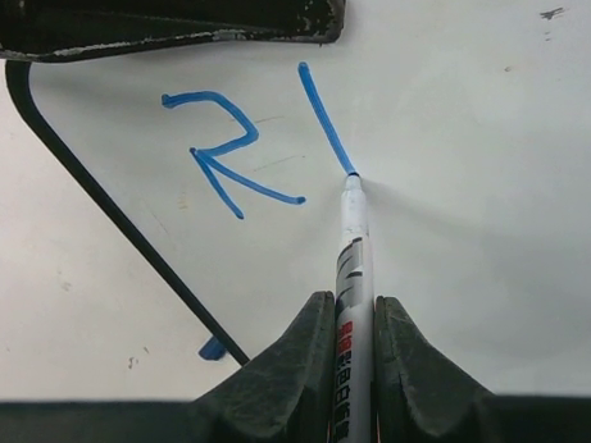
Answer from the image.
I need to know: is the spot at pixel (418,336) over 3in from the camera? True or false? true
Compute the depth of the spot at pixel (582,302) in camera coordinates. 9.0in
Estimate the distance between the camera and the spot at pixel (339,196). 7.5in
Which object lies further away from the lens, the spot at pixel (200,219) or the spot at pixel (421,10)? the spot at pixel (200,219)
